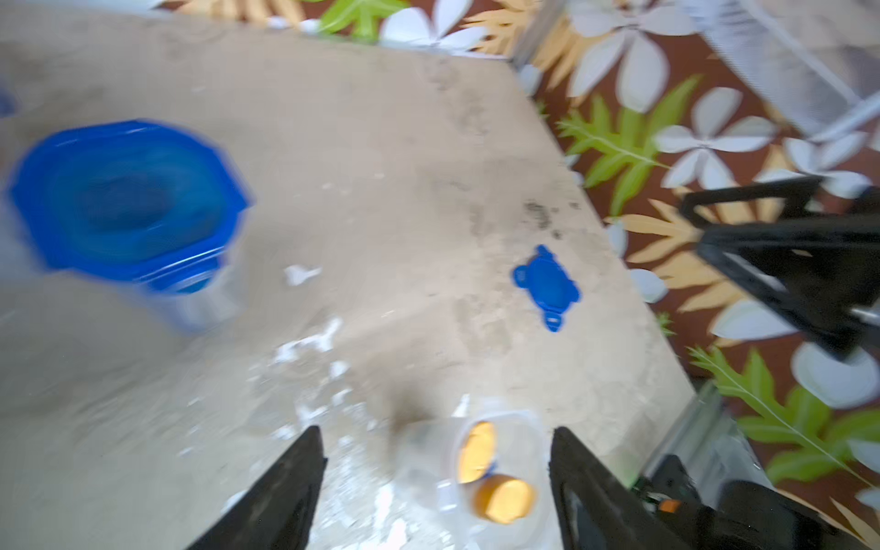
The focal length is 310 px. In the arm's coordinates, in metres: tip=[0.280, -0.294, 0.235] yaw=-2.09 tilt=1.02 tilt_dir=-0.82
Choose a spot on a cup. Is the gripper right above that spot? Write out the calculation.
Cup: at (495, 471)
Where the gripper would land: (327, 446)
Error right in the picture ≈ 0.102 m
Error up in the picture ≈ -0.015 m
Picture right, in the arm's axes = (cos(yaw), sin(yaw)) = (cos(-2.09), sin(-2.09)) = (-0.496, -0.868)
Picture up, in the arm's axes = (-sin(yaw), cos(yaw)) = (0.868, -0.496)
Move = error right × picture right + error up × picture up = 0.102 × (-0.496, -0.868) + (-0.015) × (0.868, -0.496) = (-0.064, -0.081) m
New position = tip + move = (0.280, -0.294) + (-0.064, -0.081) = (0.216, -0.375) m
Length of the move = √((-0.064)² + (-0.081)²) = 0.103 m
Lined up (within 0.02 m)? 0.103 ≥ 0.02, so no
